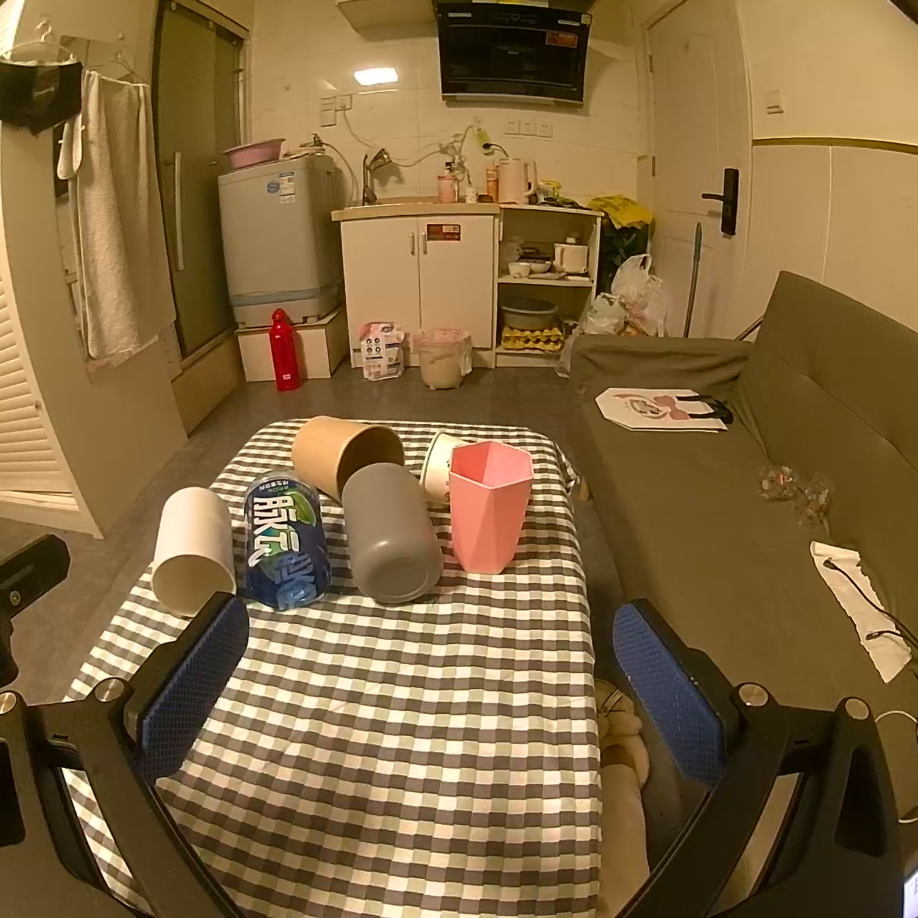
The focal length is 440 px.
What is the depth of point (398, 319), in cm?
198.5
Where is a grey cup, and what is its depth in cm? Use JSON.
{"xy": [389, 538], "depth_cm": 30.7}
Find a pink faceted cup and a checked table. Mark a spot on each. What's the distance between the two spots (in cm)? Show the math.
Pink faceted cup: at (489, 512), depth ≈ 31.1 cm
Checked table: at (398, 705), depth ≈ 25.8 cm
Difference in the image plane ≈ 13.9 cm
Depth difference = 31.1 − 25.8 = 5.3 cm
Total distance = √(difference in the image plane² + depth difference²) = √(13.9² + 5.3²) = 14.9 cm
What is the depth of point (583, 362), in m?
1.114
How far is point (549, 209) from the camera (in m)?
1.715
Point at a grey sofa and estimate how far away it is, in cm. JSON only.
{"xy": [790, 455], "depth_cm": 76.5}
